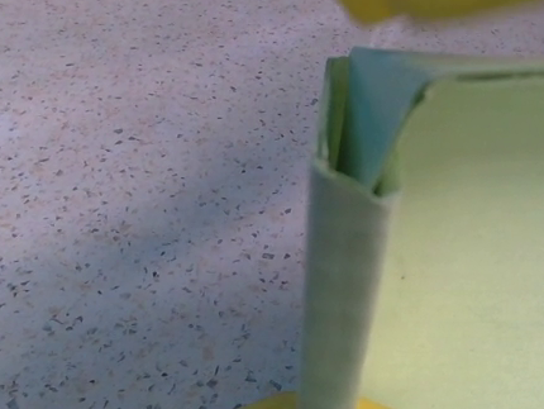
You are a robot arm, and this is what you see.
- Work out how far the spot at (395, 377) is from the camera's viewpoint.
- 91 mm
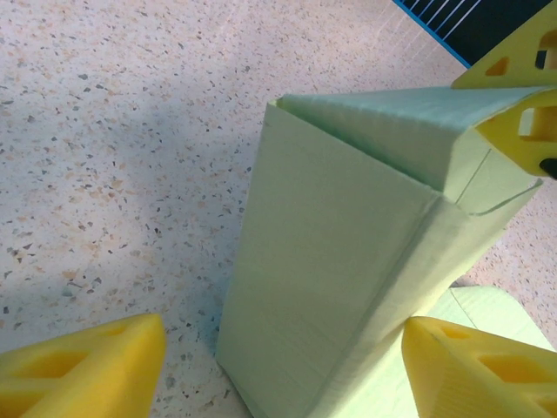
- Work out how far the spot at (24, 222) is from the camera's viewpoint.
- 124 mm
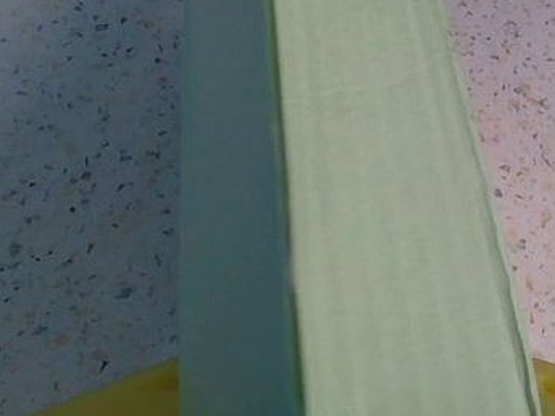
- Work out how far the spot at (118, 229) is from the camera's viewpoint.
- 194 mm
